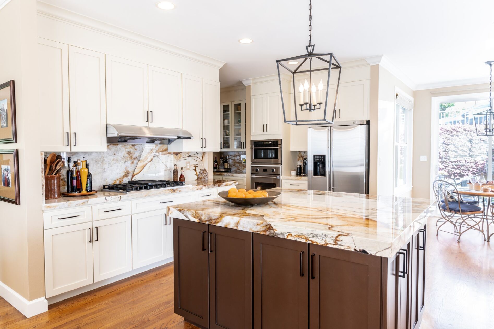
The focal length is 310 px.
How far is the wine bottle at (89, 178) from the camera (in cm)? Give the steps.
Edges: (88, 163), (88, 192)
Real size across the line of sight ≈ 29.7 cm
Size in pixels = 192 − 163 = 29 px
Depth = focal length × real size / size in pixels = 310 × 29.7 / 29 = 317.5 cm
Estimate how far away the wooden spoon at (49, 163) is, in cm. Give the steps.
Edges: (54, 152), (45, 175)
Real size across the line of sight ≈ 23.3 cm
Size in pixels = √((54 − 45)² + (175 − 152)²) = 25 px
Depth = focal length × real size / size in pixels = 310 × 23.3 / 25 = 288.9 cm
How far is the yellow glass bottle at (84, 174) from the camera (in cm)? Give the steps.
Edges: (83, 159), (83, 193)
Real size across the line of sight ≈ 33.5 cm
Size in pixels = 193 − 159 = 34 px
Depth = focal length × real size / size in pixels = 310 × 33.5 / 34 = 305.4 cm
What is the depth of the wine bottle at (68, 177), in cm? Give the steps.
Edges: (68, 156), (69, 193)
Real size across the line of sight ≈ 36.0 cm
Size in pixels = √((69 − 68)² + (193 − 156)²) = 37 px
Depth = focal length × real size / size in pixels = 310 × 36.0 / 37 = 301.6 cm
